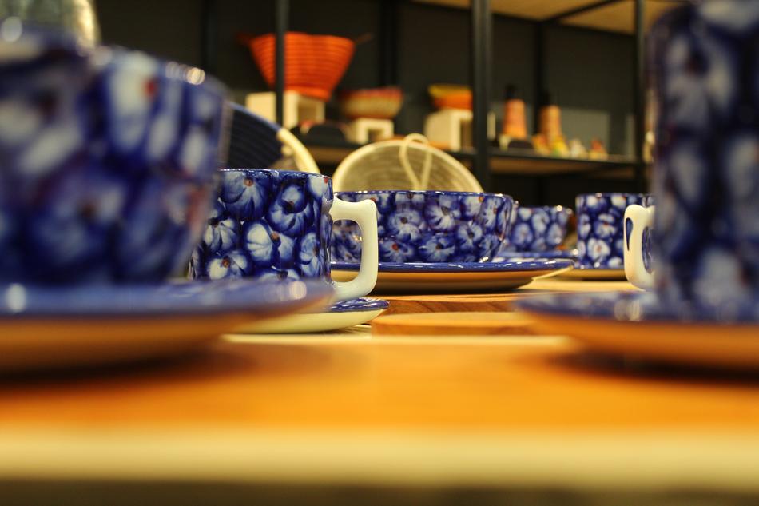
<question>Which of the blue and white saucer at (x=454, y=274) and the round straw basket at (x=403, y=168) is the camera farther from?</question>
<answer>The round straw basket is further.</answer>
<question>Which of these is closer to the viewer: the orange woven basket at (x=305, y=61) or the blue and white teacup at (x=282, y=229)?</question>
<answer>The blue and white teacup is in front.</answer>
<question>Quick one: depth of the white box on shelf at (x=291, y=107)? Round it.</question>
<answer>Around 238 cm.</answer>
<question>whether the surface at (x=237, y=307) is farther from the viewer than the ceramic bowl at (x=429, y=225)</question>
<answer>No</answer>
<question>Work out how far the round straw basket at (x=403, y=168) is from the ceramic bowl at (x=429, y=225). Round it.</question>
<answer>Estimated: 87 cm.</answer>
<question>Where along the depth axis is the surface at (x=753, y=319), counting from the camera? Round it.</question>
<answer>I'd estimate 68 cm.</answer>
